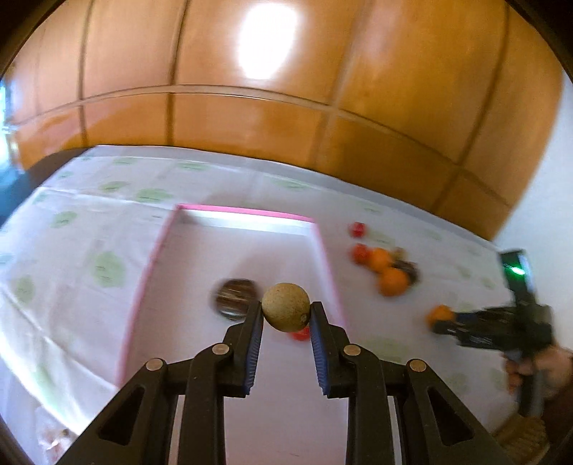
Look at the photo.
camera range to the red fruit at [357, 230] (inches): 13
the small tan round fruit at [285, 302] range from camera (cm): 11
